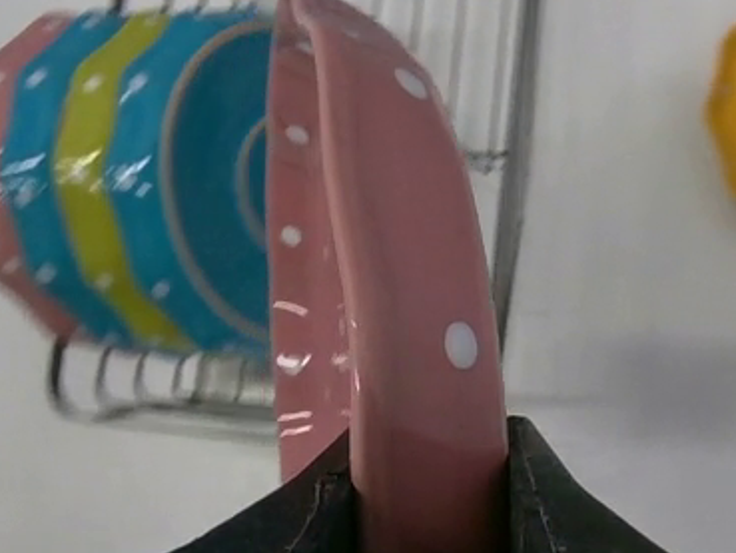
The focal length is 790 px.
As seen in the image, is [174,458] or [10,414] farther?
[10,414]

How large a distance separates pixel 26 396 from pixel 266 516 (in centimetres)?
54.4

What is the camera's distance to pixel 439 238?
121 mm

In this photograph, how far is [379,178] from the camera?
0.397 feet

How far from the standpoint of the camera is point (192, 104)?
0.391 metres

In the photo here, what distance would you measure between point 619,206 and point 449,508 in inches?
16.25

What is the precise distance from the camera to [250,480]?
0.525m

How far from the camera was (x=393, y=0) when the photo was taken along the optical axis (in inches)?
22.22

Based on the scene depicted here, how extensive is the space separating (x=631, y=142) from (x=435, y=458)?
43.2 cm

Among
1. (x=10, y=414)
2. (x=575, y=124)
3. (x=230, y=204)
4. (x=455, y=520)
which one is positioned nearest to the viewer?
(x=455, y=520)

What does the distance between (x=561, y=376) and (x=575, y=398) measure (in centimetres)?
1.6

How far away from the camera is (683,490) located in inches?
17.33

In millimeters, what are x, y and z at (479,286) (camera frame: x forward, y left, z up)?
(121, -17, -2)

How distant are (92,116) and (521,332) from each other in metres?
0.269

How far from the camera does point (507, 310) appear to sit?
49.4 centimetres

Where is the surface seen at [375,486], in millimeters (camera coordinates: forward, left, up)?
(110, -1, -30)

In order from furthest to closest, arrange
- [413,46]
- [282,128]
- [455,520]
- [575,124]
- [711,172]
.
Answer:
[413,46] → [575,124] → [711,172] → [282,128] → [455,520]

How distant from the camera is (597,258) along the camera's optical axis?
487 millimetres

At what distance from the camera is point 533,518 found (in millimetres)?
91

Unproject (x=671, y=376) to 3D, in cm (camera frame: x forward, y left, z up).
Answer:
(45.8, -18.5, -6.0)

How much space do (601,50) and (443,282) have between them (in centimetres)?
45.1

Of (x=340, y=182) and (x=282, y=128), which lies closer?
(x=340, y=182)
